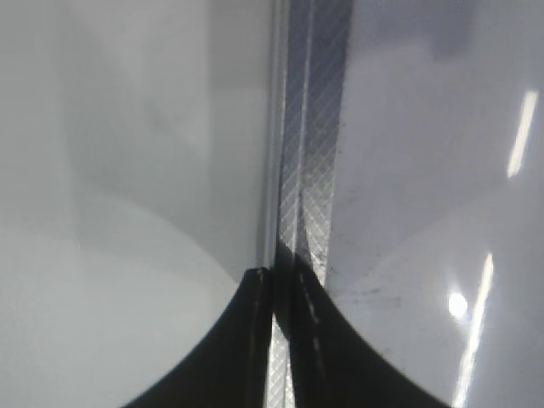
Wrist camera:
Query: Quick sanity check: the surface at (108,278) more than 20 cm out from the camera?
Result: No
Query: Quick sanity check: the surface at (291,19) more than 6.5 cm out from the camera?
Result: Yes
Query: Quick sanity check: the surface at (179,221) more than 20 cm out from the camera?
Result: No
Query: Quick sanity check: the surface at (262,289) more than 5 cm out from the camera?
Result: Yes
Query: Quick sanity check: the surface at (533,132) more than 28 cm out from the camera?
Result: No
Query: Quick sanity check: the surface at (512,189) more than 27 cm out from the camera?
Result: No
